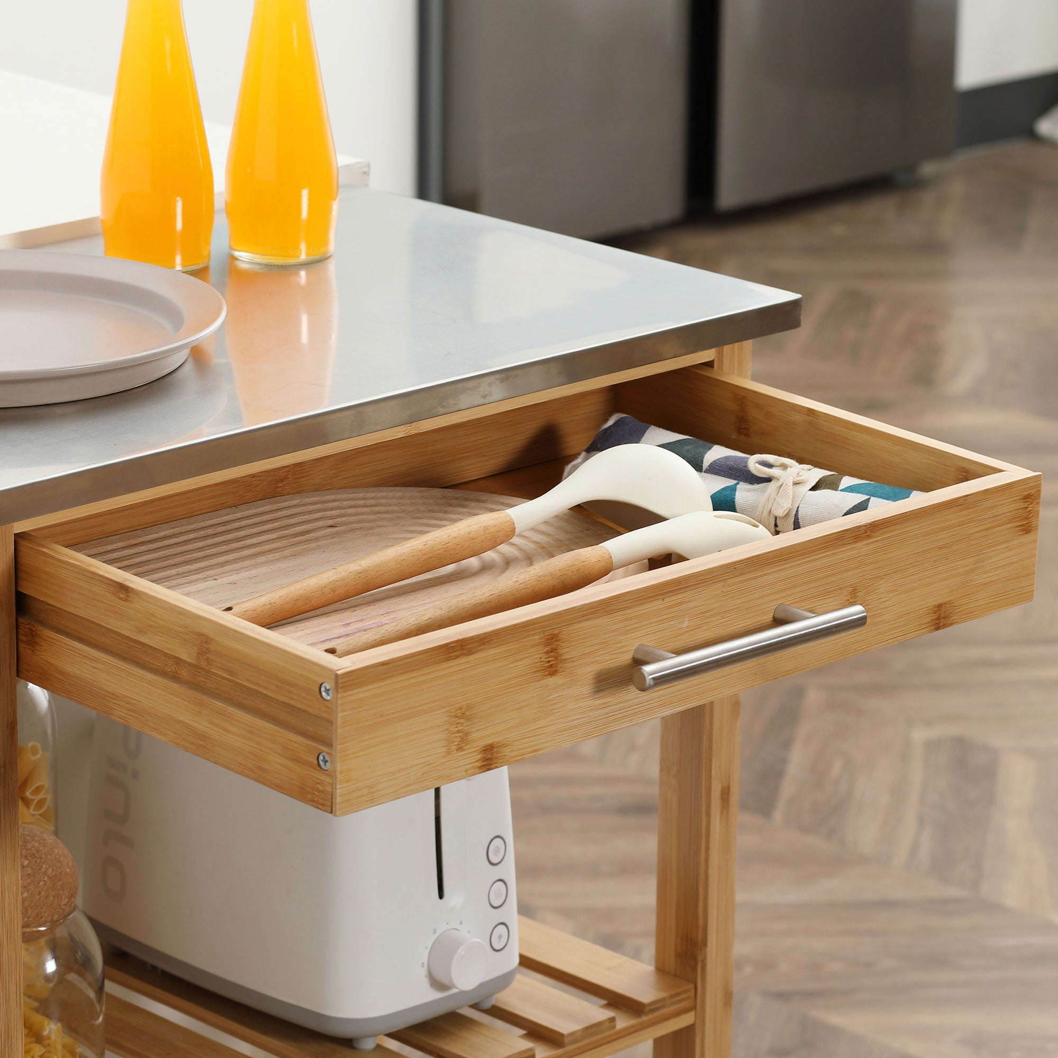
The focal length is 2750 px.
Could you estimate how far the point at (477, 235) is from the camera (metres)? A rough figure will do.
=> 1.8 m
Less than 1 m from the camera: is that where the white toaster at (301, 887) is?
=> no
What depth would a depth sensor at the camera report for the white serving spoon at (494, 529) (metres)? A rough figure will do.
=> 1.6 m
